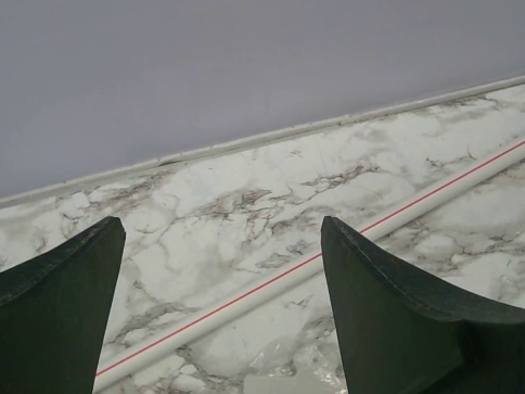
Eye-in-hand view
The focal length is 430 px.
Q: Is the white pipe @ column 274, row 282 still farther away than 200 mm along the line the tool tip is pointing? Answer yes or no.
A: no
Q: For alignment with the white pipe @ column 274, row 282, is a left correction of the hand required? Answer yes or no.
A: no
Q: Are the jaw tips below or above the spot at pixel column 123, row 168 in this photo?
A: below
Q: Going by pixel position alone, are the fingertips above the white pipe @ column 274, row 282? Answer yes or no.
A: yes
